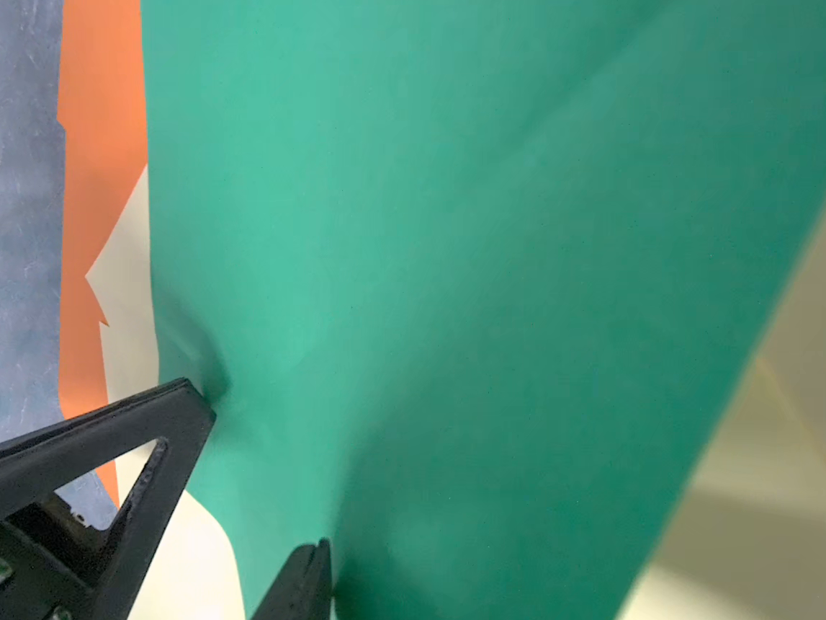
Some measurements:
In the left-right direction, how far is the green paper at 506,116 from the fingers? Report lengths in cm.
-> Right: 1.8 cm
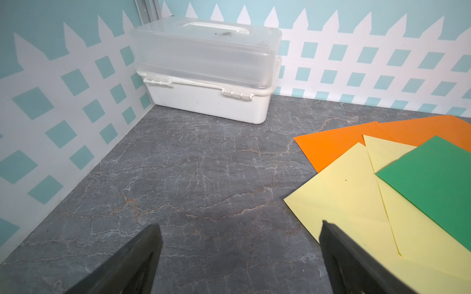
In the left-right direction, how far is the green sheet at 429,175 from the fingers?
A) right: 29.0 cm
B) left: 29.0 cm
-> A
